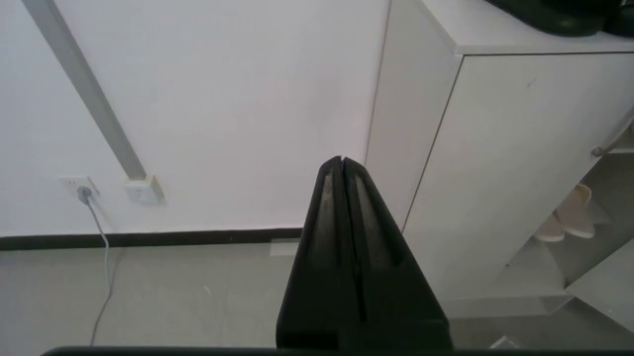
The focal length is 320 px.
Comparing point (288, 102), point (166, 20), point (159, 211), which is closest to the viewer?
point (166, 20)

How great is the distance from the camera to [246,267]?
3.128 feet

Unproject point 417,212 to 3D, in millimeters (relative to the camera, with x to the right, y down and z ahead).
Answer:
(144, 45, 464)

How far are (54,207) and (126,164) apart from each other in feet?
1.026

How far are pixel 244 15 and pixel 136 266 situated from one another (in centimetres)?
78.4

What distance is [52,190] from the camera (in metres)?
0.819

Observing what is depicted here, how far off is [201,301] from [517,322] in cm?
85.6

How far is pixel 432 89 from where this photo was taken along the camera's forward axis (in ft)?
1.210

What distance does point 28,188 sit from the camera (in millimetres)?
812

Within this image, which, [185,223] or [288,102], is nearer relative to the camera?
[288,102]

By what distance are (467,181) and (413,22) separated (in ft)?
0.717

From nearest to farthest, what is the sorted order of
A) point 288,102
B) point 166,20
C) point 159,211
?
point 166,20 → point 288,102 → point 159,211

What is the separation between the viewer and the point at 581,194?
68.8cm

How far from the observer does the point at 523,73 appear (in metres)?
0.312

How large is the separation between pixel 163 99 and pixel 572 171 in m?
0.688

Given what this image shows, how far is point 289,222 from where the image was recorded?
3.102 feet

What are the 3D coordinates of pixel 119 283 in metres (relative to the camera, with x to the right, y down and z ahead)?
(-0.557, 0.294, 0.923)

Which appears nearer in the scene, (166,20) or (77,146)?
(166,20)

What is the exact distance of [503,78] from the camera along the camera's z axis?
31.6 cm

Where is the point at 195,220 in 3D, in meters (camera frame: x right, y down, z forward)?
(-0.338, 0.112, 0.919)

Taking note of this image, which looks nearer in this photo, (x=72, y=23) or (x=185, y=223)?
(x=72, y=23)

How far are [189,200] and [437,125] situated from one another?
27.18 inches

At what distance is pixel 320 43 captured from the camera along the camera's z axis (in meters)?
0.572
